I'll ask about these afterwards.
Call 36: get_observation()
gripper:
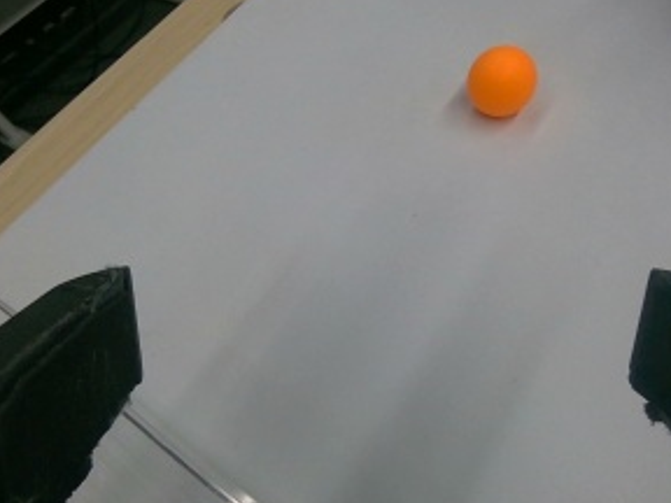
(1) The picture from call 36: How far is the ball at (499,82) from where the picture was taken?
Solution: About 28.7 cm
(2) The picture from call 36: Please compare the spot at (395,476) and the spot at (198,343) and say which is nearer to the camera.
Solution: The spot at (395,476)
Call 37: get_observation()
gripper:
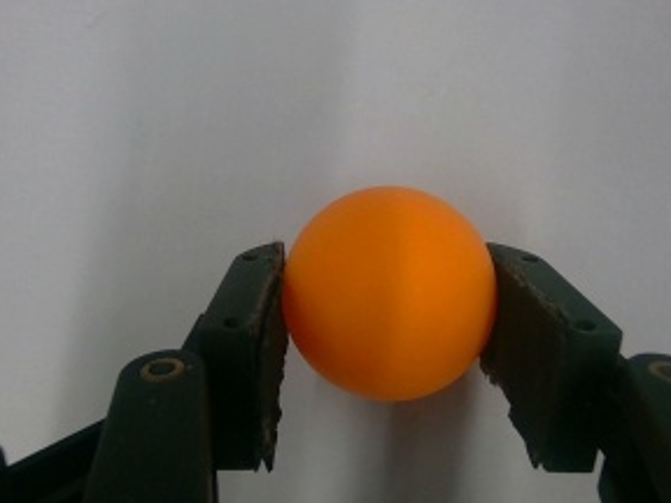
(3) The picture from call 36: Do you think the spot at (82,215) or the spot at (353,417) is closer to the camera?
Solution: The spot at (353,417)
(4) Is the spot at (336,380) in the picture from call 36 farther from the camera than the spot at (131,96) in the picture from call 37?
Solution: Yes
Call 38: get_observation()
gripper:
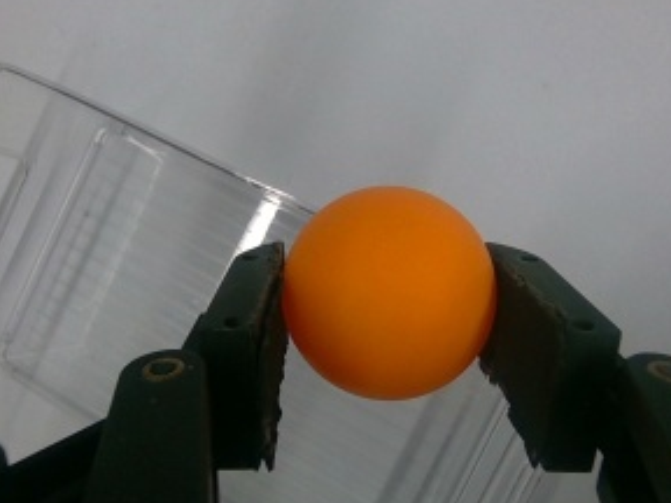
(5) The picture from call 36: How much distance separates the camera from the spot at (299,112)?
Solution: About 36.0 cm
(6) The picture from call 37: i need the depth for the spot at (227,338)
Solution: About 6.8 cm
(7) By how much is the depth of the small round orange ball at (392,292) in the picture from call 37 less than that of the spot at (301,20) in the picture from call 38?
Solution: 19.4 cm
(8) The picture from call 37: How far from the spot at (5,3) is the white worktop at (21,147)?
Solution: About 4.9 cm
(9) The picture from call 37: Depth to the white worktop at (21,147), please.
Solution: About 15.5 cm
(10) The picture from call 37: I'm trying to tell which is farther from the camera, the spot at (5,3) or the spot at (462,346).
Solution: The spot at (5,3)
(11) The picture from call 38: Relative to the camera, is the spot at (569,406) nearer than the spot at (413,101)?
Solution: Yes
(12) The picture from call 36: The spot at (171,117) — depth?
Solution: About 38.7 cm
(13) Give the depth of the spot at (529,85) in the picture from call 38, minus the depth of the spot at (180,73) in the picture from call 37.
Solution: 9.5 cm
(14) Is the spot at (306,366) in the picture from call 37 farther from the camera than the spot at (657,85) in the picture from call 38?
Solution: No
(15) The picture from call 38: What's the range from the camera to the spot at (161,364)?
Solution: About 7.0 cm
